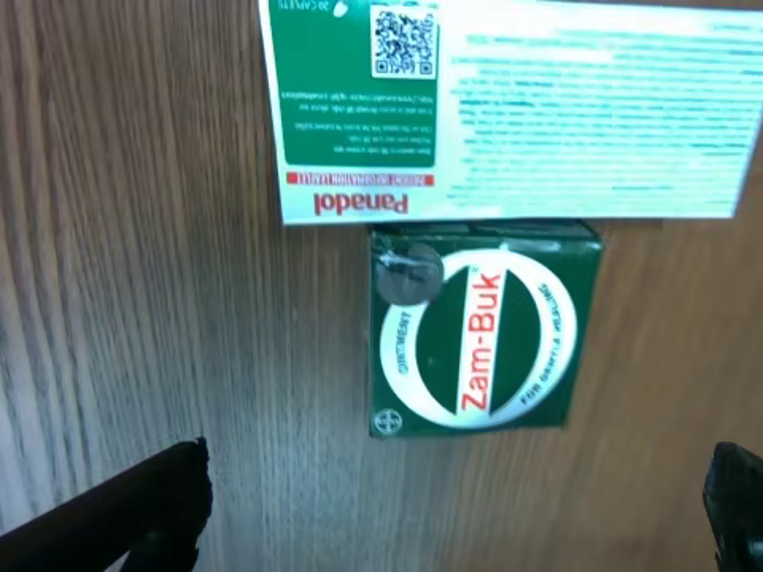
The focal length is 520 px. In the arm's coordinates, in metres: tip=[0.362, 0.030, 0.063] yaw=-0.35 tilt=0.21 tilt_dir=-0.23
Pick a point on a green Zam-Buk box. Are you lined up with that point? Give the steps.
Green Zam-Buk box: pixel (482, 285)
Spot straight below the gripper: (416, 333)
Gap right in the picture ≈ 0.018 m
Gap up in the picture ≈ 0.013 m
Picture right, in the arm's axes = (cos(yaw), sin(yaw)) = (cos(-0.35), sin(-0.35)) = (0.939, -0.343)
Picture up, in the arm's axes = (-sin(yaw), cos(yaw)) = (0.343, 0.939)
Move = gap right × picture right + gap up × picture up = 0.018 × (0.939, -0.343) + 0.013 × (0.343, 0.939) = (0.021, 0.006) m
Goal = tip + move = (0.362, 0.030) + (0.021, 0.006) = (0.383, 0.036) m
Distance to move = √(0.021² + 0.006²) = 0.022 m
Lined up (within 0.02 m)? 0.022 ≥ 0.02, so no
